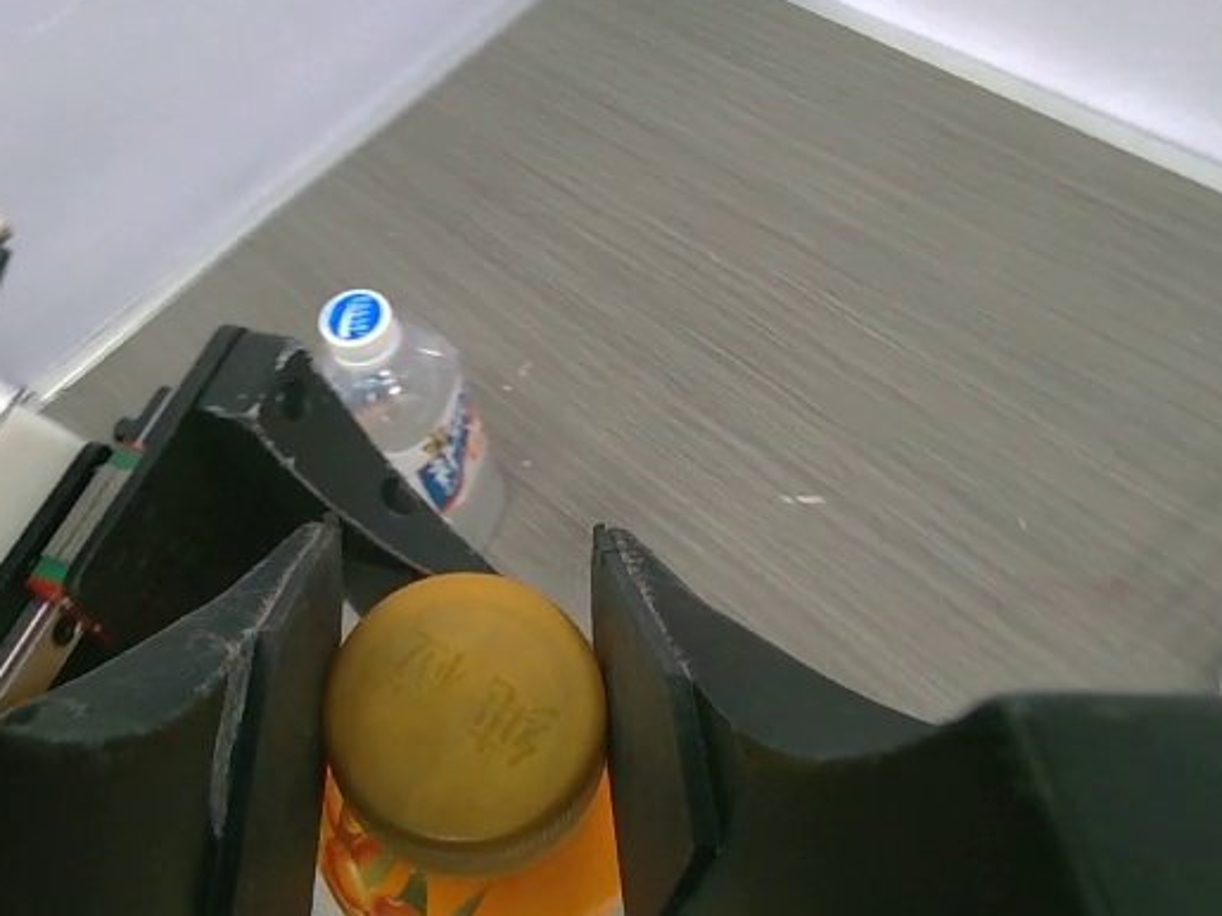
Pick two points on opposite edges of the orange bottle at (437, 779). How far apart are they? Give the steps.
Physical size: about 3.7 cm
Endpoints: (328, 779), (603, 779)
Size in the image = 603 - 328 = 275 px
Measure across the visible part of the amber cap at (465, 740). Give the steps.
Physical size: about 4.0 cm
Endpoints: (465, 575), (465, 874)
Size in the image = 874 - 575 = 299 px
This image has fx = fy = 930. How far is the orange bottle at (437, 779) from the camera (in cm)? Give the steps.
Distance = focal length * physical size / size in the image = 930 * 3.7 / 275 = 12.5 cm
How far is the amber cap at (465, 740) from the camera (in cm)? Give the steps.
Distance = focal length * physical size / size in the image = 930 * 4.0 / 299 = 12.4 cm
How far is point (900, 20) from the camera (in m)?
0.672
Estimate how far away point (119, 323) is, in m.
0.687
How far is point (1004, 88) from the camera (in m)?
0.625
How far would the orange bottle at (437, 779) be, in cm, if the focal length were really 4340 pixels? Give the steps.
Distance = focal length * physical size / size in the image = 4340 * 3.7 / 275 = 58.4 cm
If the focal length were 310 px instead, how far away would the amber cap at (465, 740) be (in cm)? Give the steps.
Distance = focal length * physical size / size in the image = 310 * 4.0 / 299 = 4.1 cm
